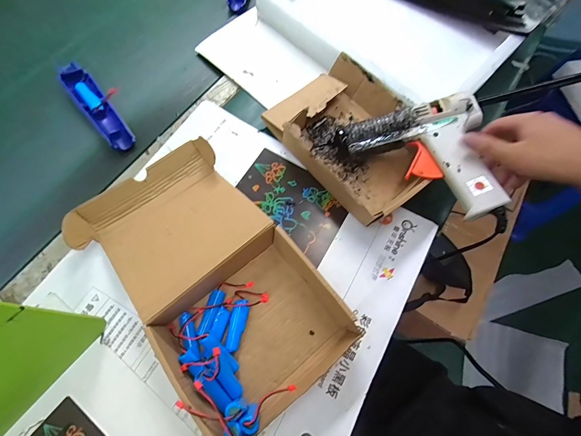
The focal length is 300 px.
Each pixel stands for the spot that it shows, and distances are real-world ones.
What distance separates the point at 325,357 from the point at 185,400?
14.6 centimetres

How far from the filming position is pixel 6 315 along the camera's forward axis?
21.3cm

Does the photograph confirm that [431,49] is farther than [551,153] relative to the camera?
Yes

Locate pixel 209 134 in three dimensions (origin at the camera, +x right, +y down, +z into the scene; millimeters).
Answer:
(-113, -116, 423)

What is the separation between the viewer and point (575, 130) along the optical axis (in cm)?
29.5

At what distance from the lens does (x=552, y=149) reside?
0.983ft

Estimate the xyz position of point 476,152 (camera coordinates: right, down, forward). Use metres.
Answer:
(0.203, -0.072, 0.333)

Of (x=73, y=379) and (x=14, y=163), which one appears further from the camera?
(x=14, y=163)

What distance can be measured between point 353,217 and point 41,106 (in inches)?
18.39

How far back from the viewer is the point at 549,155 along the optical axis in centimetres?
30.0

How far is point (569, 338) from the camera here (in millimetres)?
977

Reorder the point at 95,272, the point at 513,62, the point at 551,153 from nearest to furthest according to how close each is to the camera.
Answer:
1. the point at 551,153
2. the point at 95,272
3. the point at 513,62

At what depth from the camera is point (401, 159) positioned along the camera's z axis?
1.406ft

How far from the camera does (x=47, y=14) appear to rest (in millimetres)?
495

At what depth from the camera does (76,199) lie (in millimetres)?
391

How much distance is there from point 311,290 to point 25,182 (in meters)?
0.388

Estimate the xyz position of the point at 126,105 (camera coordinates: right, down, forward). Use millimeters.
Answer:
(-231, -158, 430)

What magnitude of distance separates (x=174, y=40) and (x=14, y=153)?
0.285m

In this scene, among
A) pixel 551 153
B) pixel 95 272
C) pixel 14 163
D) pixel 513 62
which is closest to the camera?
pixel 551 153

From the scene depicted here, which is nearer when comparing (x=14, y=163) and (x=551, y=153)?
(x=551, y=153)

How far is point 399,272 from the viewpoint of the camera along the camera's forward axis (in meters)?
0.371

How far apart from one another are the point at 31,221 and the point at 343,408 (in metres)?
0.424
